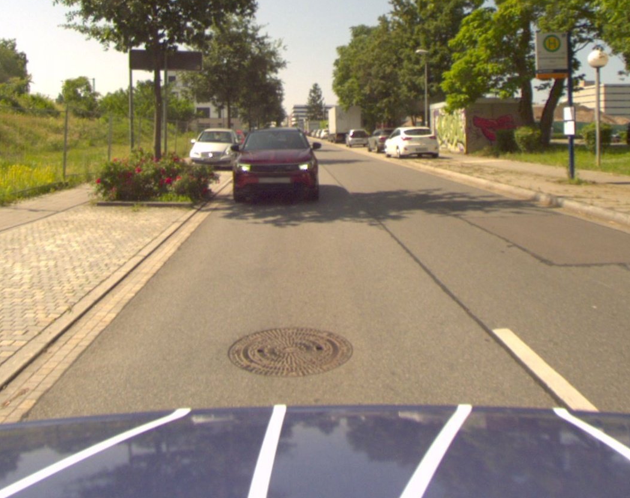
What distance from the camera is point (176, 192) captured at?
11.1m

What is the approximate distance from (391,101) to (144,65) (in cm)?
3607

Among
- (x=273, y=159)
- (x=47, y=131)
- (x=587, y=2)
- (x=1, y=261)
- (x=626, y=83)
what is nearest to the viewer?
(x=1, y=261)

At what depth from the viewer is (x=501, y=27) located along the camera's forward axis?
2063 centimetres

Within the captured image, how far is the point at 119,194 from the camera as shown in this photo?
10.7 meters

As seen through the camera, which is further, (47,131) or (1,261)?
(47,131)

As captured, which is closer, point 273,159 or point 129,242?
point 129,242

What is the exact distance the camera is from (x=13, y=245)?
7.81 metres

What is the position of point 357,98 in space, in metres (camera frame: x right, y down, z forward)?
(3.84, -13.98, 49.26)

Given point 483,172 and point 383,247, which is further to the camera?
point 483,172

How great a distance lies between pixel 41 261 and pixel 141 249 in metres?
1.32

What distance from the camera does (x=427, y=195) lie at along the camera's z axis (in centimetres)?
1281

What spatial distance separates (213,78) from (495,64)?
12341mm

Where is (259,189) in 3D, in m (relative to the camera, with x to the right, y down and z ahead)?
(-1.14, -1.21, 10.88)

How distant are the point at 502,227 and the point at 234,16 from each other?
7372mm

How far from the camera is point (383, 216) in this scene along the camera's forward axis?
1014 centimetres

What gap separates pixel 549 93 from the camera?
2422 centimetres

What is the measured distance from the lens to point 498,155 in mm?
25071

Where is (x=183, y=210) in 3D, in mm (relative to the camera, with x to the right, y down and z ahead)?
(-2613, -778, 10674)

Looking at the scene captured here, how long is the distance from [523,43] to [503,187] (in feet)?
49.0

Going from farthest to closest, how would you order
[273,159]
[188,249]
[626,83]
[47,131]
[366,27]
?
[366,27] → [47,131] → [626,83] → [273,159] → [188,249]

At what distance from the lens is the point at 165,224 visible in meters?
9.54

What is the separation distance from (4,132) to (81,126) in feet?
43.6
